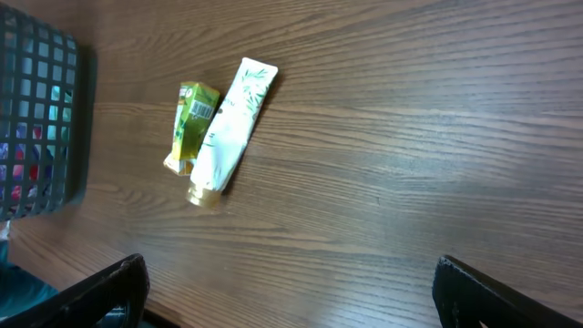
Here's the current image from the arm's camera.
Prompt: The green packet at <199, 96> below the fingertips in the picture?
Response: No

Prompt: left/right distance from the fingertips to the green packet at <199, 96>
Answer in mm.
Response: 128 millimetres to the left

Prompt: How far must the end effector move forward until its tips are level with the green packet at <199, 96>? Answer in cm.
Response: About 34.2 centimetres

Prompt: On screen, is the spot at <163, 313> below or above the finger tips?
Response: Below

